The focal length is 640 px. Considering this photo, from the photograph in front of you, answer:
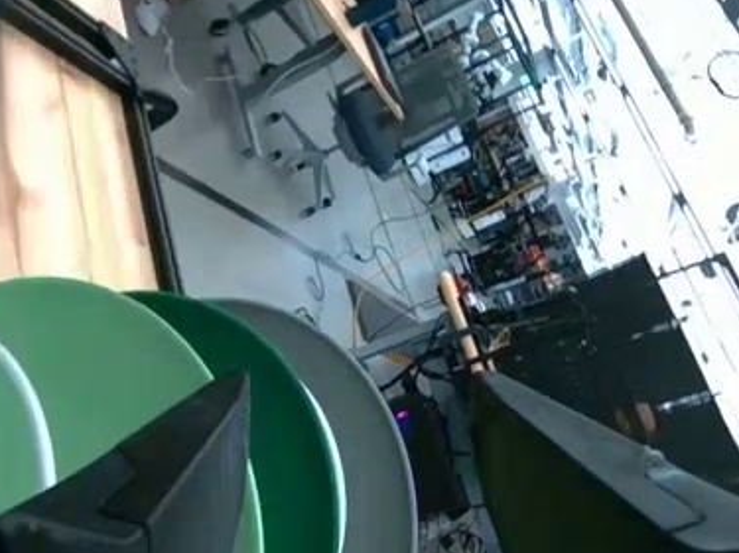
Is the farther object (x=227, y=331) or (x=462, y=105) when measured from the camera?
(x=462, y=105)

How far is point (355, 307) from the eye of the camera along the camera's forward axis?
12.390 ft

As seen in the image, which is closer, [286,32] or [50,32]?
[50,32]

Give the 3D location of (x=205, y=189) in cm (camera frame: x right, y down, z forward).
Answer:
(-70.2, -37.0, 266.0)

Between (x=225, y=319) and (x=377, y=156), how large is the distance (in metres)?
3.152

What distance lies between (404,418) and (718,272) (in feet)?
5.300

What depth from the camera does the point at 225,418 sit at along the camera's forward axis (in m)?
0.081

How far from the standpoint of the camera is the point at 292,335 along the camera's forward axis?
1.325ft

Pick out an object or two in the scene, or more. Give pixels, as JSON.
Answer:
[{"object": "plates", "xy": [62, 414]}]

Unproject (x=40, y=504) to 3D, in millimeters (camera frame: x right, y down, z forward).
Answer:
(-31, 22, 57)

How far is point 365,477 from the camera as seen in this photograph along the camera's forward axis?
1.180 ft

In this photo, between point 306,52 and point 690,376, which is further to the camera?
point 306,52

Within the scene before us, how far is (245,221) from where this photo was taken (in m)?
2.888

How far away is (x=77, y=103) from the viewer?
2.135 ft

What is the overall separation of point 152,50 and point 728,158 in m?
2.850

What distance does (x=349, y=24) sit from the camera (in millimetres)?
2907

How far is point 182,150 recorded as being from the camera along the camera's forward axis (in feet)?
8.529
